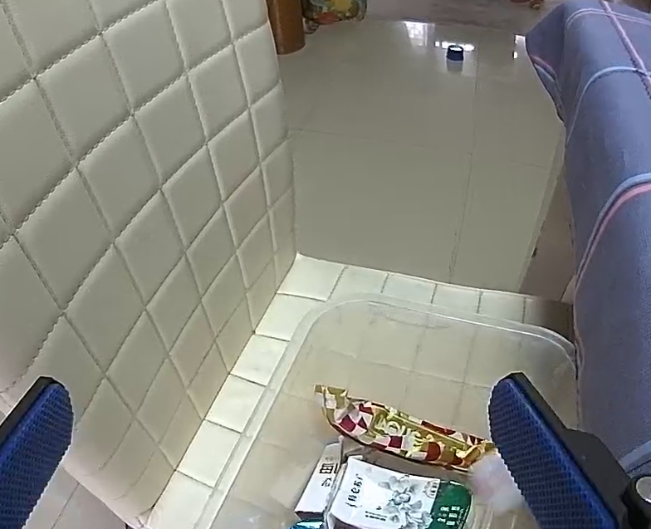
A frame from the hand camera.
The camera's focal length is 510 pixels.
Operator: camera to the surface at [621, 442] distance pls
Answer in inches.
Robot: Close to 7.8 in.
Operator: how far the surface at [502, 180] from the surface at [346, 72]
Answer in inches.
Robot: approx 34.7 in
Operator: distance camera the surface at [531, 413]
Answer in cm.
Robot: About 9.7 cm.
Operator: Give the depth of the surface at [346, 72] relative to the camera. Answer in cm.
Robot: Close to 202.9 cm.
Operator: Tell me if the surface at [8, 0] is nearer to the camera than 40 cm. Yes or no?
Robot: Yes.
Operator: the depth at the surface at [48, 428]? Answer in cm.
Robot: Close to 9.4 cm.
